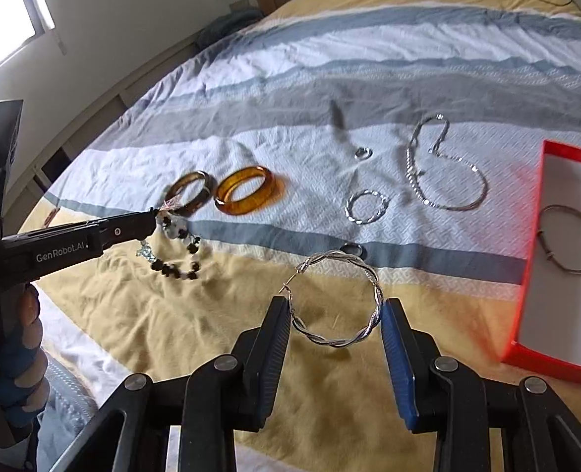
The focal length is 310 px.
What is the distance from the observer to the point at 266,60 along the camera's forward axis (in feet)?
2.46

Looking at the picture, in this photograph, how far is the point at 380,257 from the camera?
236mm

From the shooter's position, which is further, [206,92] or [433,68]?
[206,92]

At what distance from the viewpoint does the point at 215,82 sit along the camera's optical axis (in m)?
0.77

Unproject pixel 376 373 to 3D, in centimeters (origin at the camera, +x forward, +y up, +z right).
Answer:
(17.9, -9.0, 5.3)

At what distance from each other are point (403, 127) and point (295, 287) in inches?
9.14

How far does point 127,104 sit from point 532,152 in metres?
1.81

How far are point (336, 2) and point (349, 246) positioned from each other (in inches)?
51.50

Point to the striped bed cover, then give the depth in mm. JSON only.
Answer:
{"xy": [378, 37], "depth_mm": 621}

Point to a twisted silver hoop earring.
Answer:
(341,301)

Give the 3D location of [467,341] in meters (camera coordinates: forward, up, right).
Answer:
(0.166, -0.071, 0.112)

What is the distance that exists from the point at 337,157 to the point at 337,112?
0.350ft

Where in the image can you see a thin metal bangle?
[572,239]

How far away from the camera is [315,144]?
0.37 metres

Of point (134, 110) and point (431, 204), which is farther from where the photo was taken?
point (134, 110)

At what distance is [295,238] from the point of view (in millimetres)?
280

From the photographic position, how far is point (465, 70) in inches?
15.26

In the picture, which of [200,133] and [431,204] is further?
[200,133]

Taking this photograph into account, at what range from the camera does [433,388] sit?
0.213 ft

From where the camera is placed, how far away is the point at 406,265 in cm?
22.1
